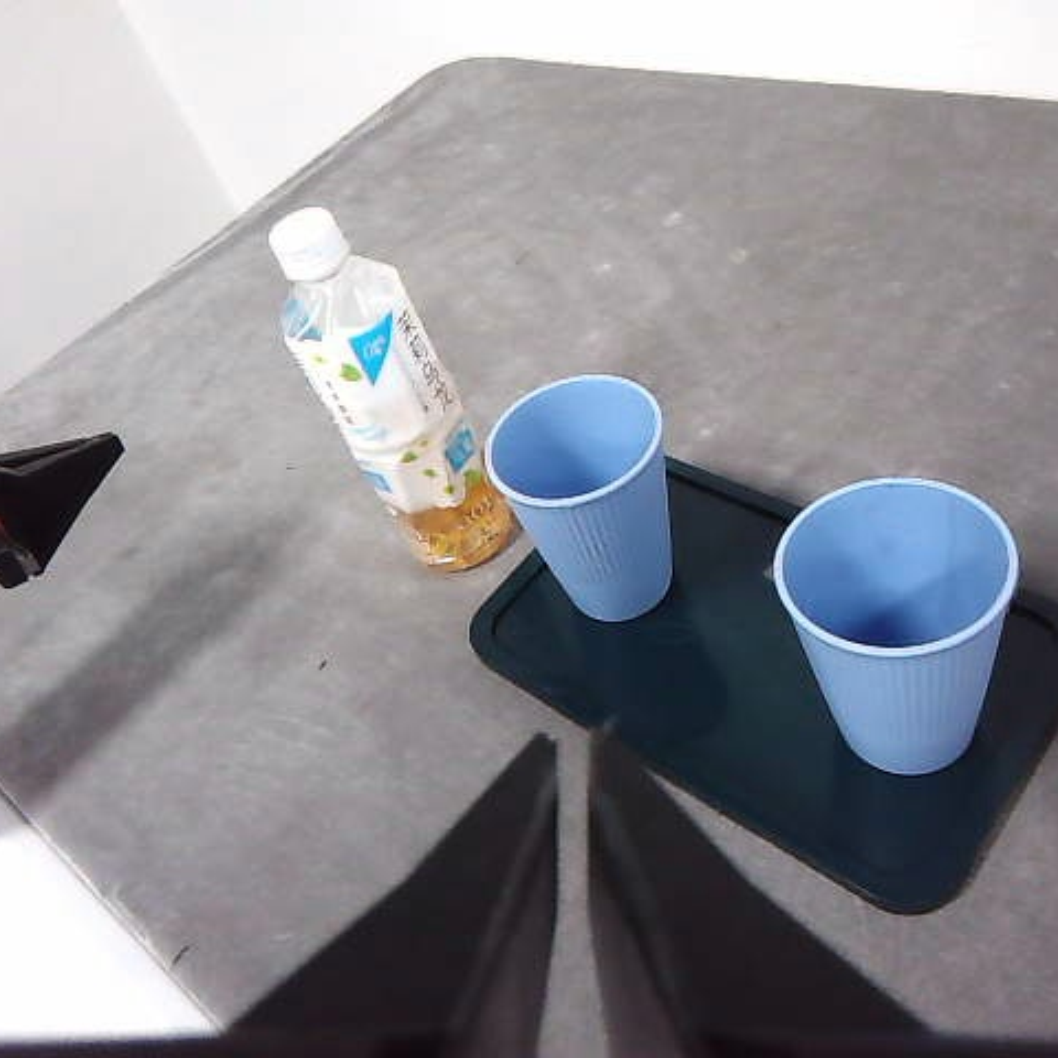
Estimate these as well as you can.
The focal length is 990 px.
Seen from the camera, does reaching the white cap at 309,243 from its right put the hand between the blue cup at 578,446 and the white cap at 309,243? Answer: yes
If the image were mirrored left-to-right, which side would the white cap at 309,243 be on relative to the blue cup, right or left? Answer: right
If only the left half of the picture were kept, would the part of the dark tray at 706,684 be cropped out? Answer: yes
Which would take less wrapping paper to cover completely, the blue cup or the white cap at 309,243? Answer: the white cap
